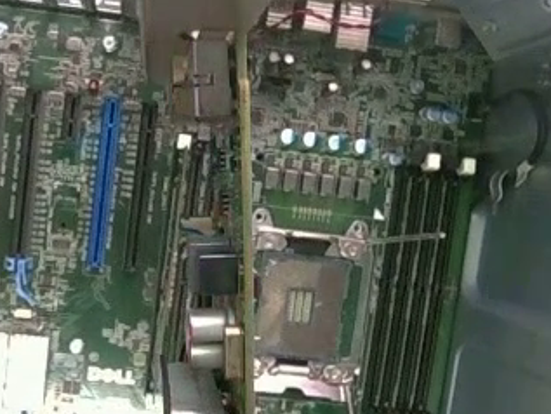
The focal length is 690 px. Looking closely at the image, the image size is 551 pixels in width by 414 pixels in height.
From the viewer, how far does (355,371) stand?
15.34 inches

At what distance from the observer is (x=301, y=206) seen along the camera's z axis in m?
0.385

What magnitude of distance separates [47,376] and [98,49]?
0.178 metres

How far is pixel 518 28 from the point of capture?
31.8cm

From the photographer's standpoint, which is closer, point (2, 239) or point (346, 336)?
point (2, 239)

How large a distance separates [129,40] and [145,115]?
0.042 metres

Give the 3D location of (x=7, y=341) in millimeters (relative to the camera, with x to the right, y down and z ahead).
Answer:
(-143, 72, 346)

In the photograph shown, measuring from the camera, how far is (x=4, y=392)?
0.346 meters

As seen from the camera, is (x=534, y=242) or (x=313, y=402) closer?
(x=534, y=242)

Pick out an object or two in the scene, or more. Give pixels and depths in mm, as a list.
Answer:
- board [129, 333]: 365 mm
- motherboard [14, 279]: 349 mm

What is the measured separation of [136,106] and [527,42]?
7.37 inches

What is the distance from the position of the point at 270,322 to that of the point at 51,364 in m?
0.122

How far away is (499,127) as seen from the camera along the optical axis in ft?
1.272

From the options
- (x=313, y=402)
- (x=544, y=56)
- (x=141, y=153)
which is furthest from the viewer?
(x=313, y=402)

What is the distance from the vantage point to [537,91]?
359mm

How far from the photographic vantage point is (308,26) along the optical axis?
356 millimetres

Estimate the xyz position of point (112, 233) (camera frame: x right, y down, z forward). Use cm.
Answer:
(-8.8, 1.4, 36.1)

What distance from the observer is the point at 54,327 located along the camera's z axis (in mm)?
355
